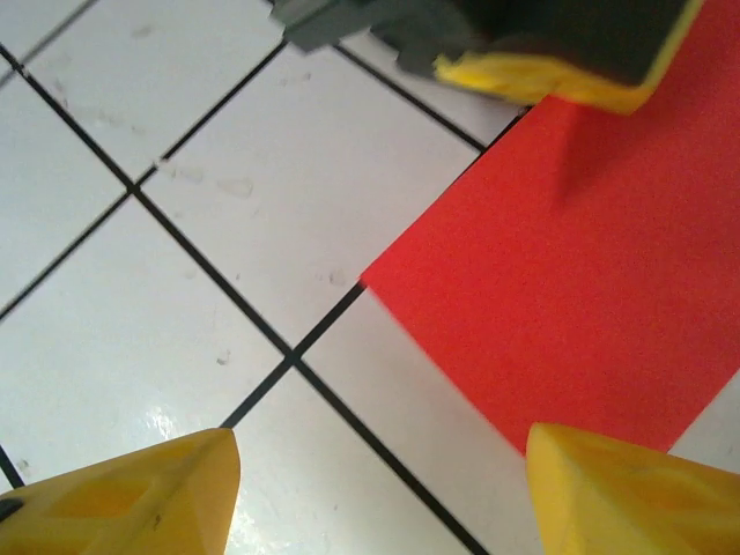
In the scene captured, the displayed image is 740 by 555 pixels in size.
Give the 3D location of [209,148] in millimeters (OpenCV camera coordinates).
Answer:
(-65, -54, 185)

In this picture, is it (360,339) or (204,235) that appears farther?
(204,235)

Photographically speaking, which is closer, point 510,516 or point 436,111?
point 510,516

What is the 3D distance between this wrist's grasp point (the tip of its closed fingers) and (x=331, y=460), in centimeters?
5.8

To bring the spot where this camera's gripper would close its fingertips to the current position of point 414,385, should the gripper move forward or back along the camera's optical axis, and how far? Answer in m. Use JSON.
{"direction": "forward", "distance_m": 0.054}

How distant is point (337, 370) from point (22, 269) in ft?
0.455

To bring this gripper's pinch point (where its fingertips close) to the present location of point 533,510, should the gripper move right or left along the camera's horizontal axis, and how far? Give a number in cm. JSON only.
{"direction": "right", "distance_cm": 4.6}

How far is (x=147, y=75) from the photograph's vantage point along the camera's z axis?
0.201 m

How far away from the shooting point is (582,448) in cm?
7.7

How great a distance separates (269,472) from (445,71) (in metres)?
0.128

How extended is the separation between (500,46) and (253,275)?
113 millimetres

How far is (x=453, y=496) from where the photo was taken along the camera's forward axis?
0.136 meters

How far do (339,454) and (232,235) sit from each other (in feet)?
0.290

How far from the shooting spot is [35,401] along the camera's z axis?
6.58 inches

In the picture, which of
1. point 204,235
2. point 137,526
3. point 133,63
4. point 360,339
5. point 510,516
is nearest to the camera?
point 137,526

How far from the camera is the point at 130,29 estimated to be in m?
0.210

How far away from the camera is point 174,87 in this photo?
197 millimetres

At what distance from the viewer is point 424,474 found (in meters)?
0.139

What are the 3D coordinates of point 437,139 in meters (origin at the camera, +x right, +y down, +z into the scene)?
(0.025, -0.053, 0.169)

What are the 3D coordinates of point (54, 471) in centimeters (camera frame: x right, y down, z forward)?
(-11.1, 6.6, 15.9)

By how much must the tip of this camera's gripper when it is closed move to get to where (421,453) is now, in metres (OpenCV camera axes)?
(0.014, 0.019, 0.048)

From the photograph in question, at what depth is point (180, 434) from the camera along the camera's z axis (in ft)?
0.509

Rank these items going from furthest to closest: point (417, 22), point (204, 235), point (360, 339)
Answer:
point (204, 235), point (360, 339), point (417, 22)

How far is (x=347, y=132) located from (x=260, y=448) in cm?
11.9

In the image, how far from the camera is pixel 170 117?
0.193 m

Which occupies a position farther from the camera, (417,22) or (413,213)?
(413,213)
